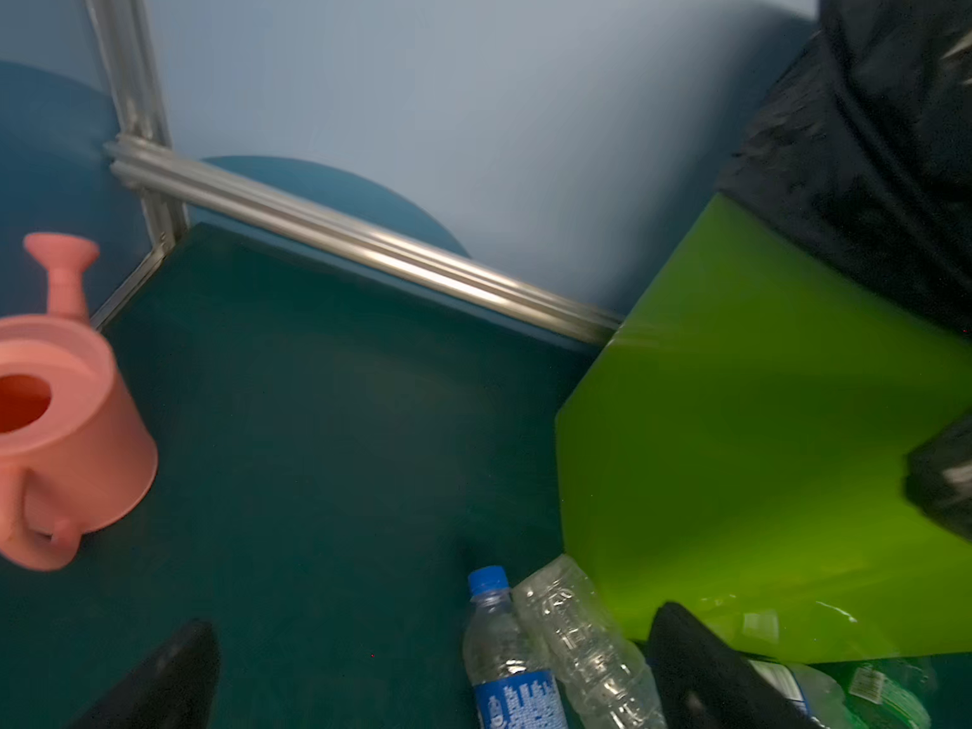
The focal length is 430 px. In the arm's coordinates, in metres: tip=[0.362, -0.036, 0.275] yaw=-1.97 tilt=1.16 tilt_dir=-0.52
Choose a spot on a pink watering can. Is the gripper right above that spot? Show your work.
Pink watering can: at (18, 402)
Spot straight below the gripper: (317, 708)
Error right in the picture ~ -0.205 m
Error up in the picture ~ 0.132 m
Picture right, in the arm's axes = (cos(yaw), sin(yaw)) = (cos(-1.97), sin(-1.97)) = (-0.389, -0.921)
Picture up, in the arm's axes = (-sin(yaw), cos(yaw)) = (0.921, -0.389)
Move = error right * picture right + error up * picture up = -0.205 * (-0.389, -0.921) + 0.132 * (0.921, -0.389) = (0.201, 0.137) m
Goal = tip + move = (0.362, -0.036) + (0.201, 0.137) = (0.563, 0.101) m
Distance to move = sqrt(0.201**2 + 0.137**2) = 0.243 m
Lined up (within 0.02 m)? 0.243 >= 0.02, so no
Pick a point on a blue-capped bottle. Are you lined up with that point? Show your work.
Blue-capped bottle: at (513, 683)
Spot straight below the gripper: (317, 708)
Error right in the picture ~ 0.122 m
Error up in the picture ~ 0.011 m
Picture right, in the arm's axes = (cos(yaw), sin(yaw)) = (cos(-1.97), sin(-1.97)) = (-0.389, -0.921)
Picture up, in the arm's axes = (-sin(yaw), cos(yaw)) = (0.921, -0.389)
Move = error right * picture right + error up * picture up = 0.122 * (-0.389, -0.921) + 0.011 * (0.921, -0.389) = (-0.037, -0.117) m
Goal = tip + move = (0.362, -0.036) + (-0.037, -0.117) = (0.325, -0.153) m
Distance to move = sqrt((-0.037)**2 + (-0.117)**2) = 0.123 m
Lined up (within 0.02 m)? 0.123 >= 0.02, so no
